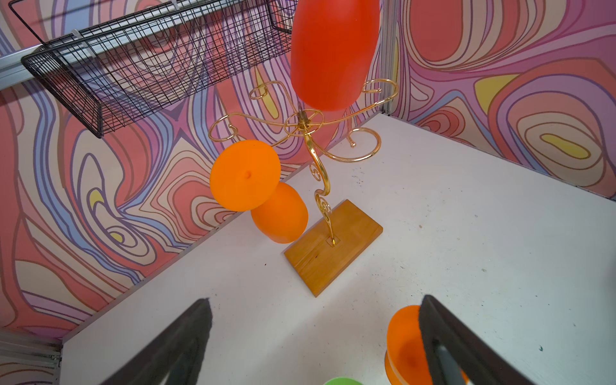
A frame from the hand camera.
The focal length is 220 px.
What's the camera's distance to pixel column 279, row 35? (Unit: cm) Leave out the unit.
53

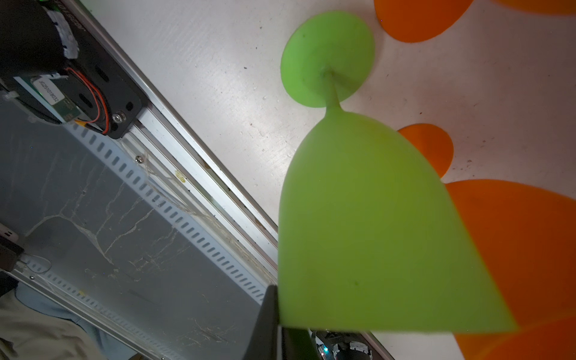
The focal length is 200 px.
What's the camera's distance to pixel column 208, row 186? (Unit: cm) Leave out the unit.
26

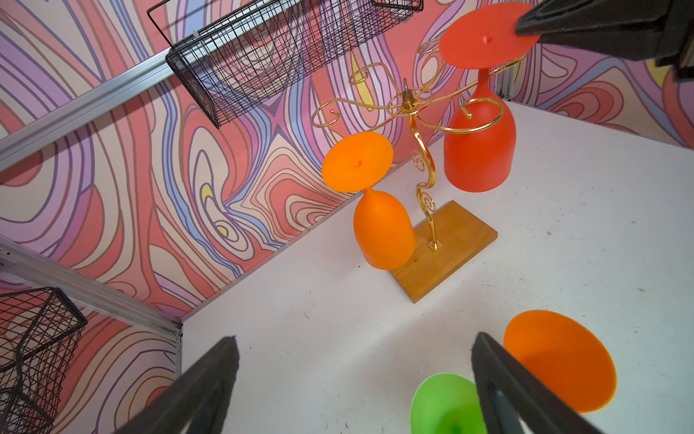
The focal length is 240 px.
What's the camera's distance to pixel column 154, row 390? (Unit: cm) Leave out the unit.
54

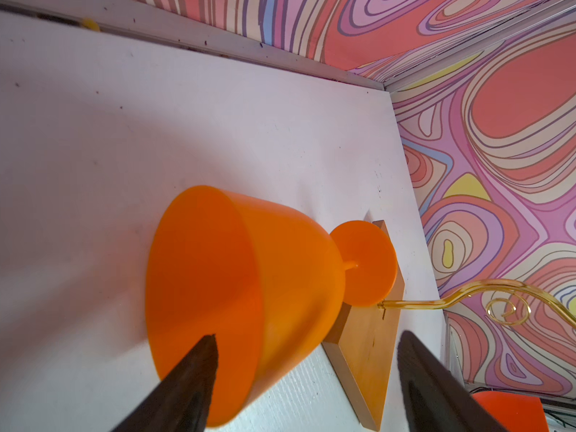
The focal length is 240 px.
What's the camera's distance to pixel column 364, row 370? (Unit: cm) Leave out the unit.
25

